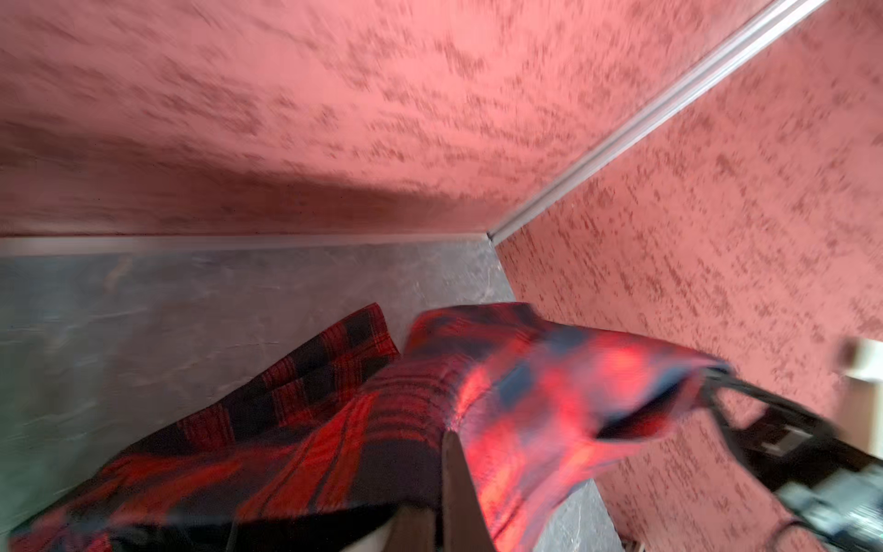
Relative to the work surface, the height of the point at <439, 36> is 32.6 centimeters.
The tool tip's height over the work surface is 34.4 centimeters.
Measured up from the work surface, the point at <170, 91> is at 19.8 centimeters.
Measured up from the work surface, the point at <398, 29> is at 31.4 centimeters.
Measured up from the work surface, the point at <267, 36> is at 26.7 centimeters.
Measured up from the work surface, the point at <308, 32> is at 28.2 centimeters.
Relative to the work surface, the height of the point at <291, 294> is 0.0 centimeters.
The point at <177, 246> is 0.0 centimeters above the work surface.
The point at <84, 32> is 22.6 centimeters above the work surface.
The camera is 43.0 centimeters above the work surface.
